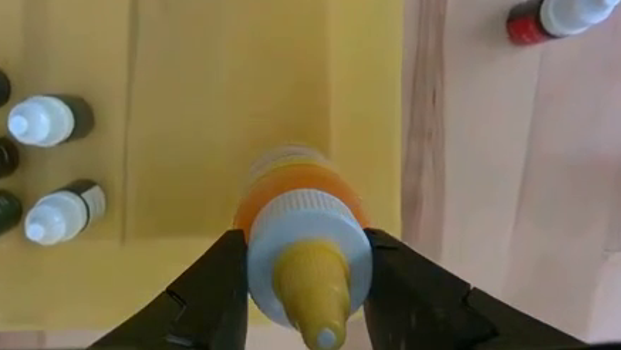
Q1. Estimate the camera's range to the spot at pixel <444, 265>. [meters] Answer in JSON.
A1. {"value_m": 0.22}

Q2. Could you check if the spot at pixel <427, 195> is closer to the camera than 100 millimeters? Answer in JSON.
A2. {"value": false}

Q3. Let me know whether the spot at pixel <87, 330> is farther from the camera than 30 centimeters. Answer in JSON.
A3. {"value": false}

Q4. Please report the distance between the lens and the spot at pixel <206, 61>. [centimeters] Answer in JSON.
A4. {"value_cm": 19}

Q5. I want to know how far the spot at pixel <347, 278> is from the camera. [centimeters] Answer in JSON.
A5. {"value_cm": 9}

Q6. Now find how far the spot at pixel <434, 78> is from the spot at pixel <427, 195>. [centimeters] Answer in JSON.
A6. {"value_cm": 5}

